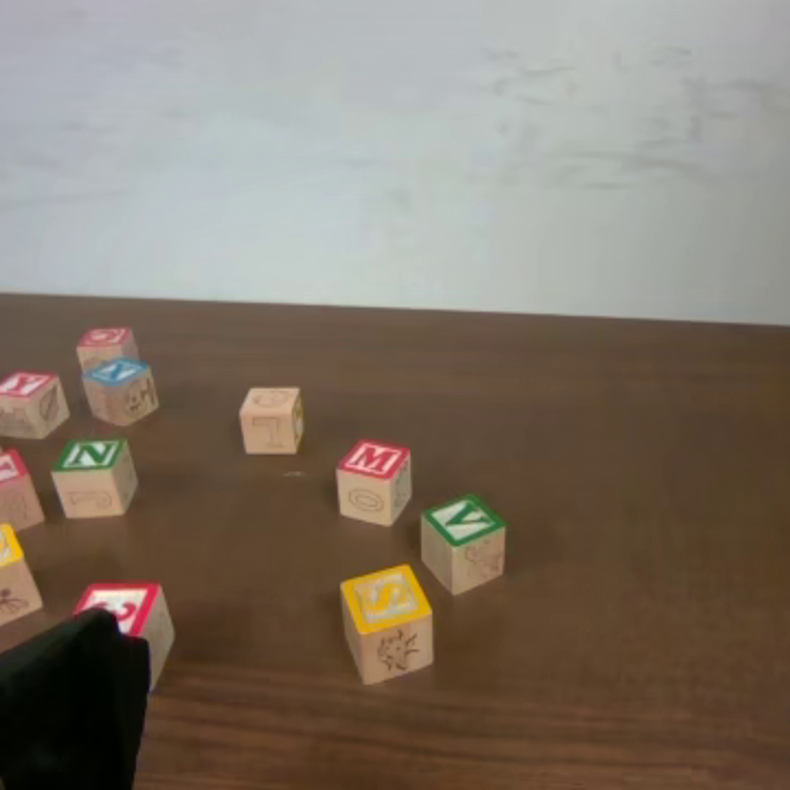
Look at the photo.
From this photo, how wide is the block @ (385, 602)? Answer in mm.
Probably around 34 mm.

